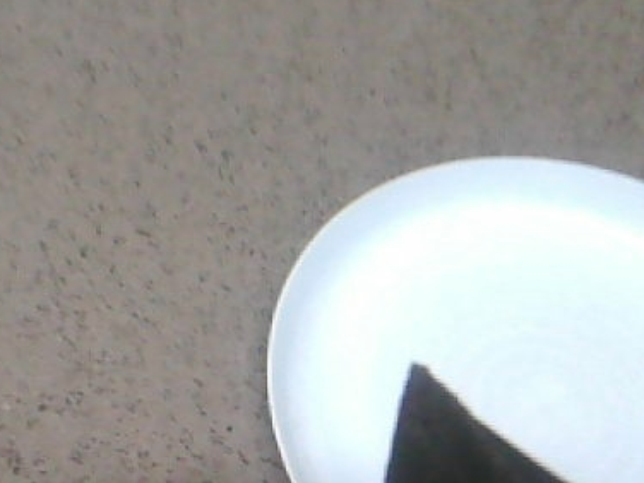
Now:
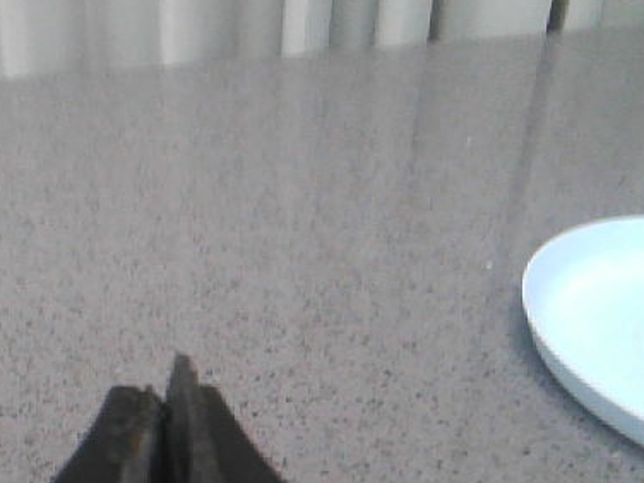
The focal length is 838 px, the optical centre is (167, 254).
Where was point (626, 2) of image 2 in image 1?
out of view
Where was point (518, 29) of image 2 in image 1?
out of view
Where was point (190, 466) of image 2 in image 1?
on the gripper
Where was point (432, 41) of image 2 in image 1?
out of view
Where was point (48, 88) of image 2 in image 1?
out of view
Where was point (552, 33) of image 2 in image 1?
out of view
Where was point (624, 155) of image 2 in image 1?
out of view
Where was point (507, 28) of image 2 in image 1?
out of view
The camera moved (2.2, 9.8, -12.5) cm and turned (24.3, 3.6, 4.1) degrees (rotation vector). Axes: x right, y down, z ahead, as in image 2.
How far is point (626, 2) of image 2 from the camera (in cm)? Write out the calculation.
In image 1: out of view, so can't triangulate
Depth by eye ≈ 78.2 cm
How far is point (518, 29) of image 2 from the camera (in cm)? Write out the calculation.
In image 1: out of view, so can't triangulate
Depth by eye ≈ 76.3 cm
